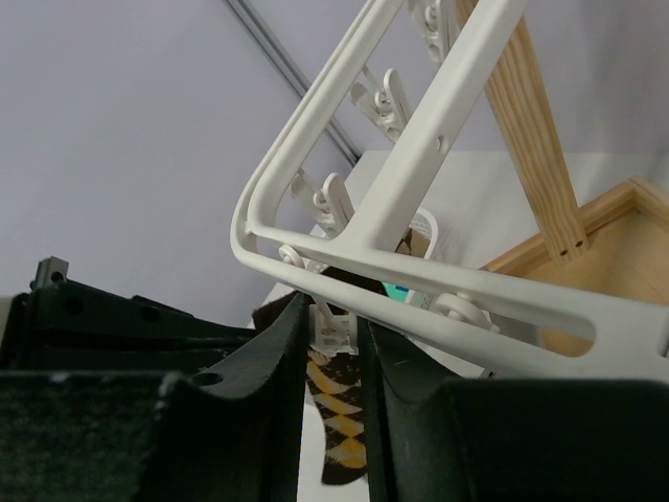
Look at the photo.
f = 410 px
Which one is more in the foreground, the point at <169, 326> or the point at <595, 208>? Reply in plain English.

Should be the point at <169, 326>.

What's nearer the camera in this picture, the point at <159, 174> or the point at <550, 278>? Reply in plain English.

The point at <550, 278> is in front.

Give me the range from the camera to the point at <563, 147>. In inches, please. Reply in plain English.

26 in or so.

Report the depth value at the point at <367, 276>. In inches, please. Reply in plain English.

5 in from the camera.

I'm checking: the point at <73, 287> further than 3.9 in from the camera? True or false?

true

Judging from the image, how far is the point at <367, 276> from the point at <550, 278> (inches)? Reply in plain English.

My estimate is 20 in.

